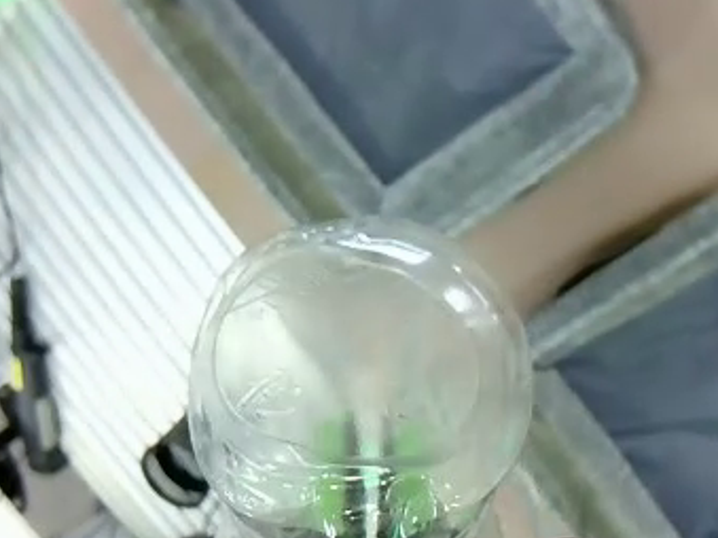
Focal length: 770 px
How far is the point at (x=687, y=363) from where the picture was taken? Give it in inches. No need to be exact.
19 in
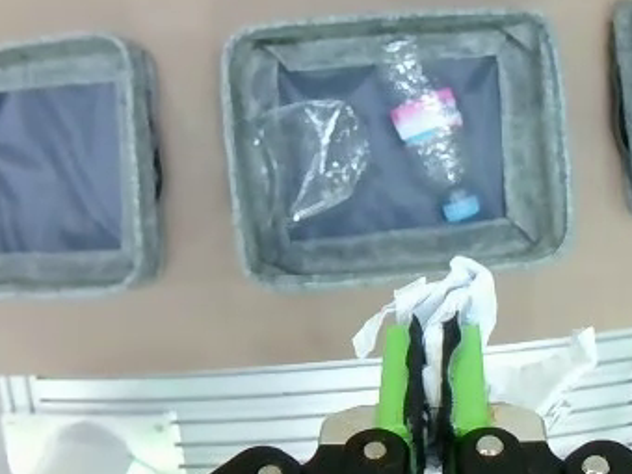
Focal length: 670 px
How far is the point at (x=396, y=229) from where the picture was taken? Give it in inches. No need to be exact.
25 in
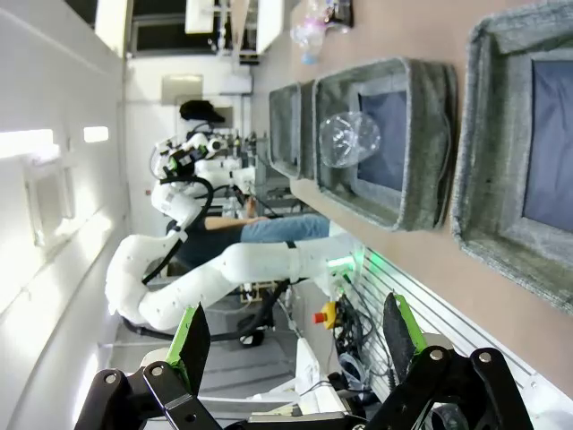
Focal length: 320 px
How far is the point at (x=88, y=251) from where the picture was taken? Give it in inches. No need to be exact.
131 in
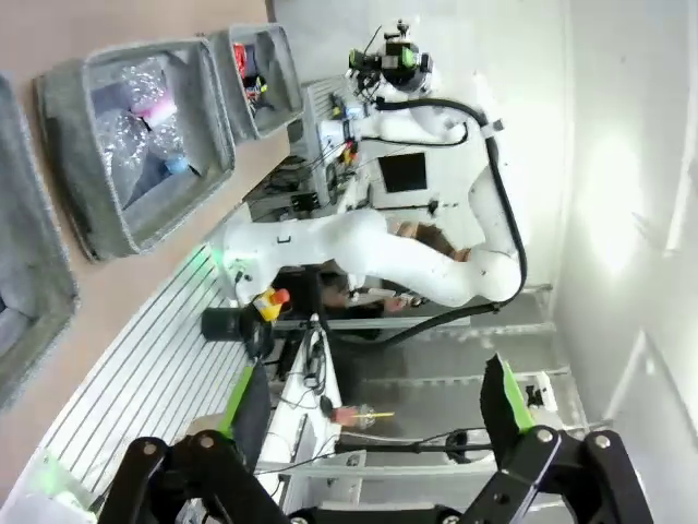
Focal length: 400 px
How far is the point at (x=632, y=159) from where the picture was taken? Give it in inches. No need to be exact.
87 in
